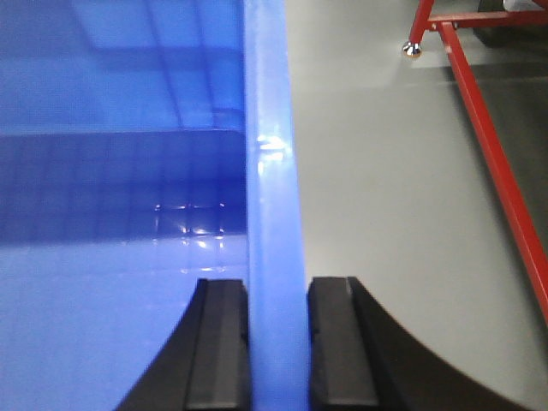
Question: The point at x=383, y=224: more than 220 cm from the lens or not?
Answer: No.

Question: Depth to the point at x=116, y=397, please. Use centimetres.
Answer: Roughly 26.3 cm.

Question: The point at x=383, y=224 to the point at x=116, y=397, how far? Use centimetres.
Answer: Estimated: 120.4 cm.

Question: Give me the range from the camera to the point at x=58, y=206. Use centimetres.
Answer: About 30.9 cm.

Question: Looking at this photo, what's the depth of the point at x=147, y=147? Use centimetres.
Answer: I'd say 30.0 cm.

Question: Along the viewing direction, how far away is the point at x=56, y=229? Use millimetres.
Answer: 305 mm or so.

